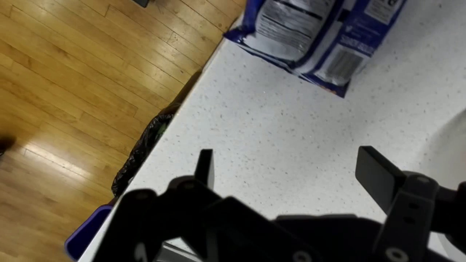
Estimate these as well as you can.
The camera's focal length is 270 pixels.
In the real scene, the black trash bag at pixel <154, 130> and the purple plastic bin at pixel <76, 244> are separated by 569 mm, point to point.
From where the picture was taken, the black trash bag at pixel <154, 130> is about 738 mm away.
